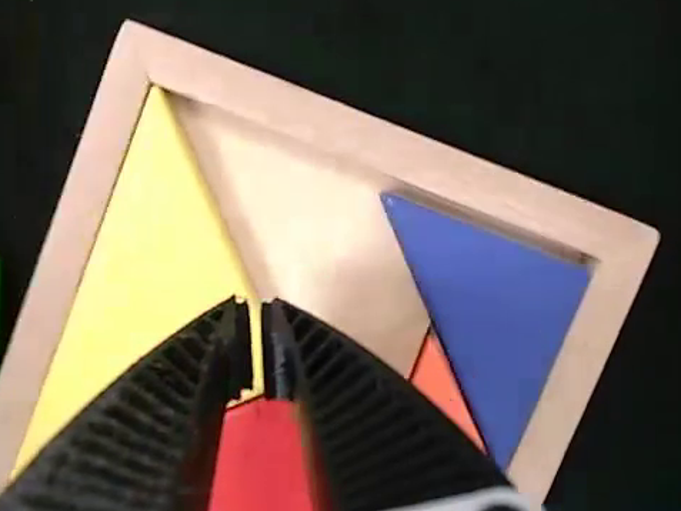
The z-distance from the camera to the spot at (152, 311) is fourteen centimetres.
The camera depth at the yellow triangle at (150, 257) is fourteen centimetres.
Straight-line distance, the red triangle at (259, 484) to the spot at (107, 317): five centimetres.
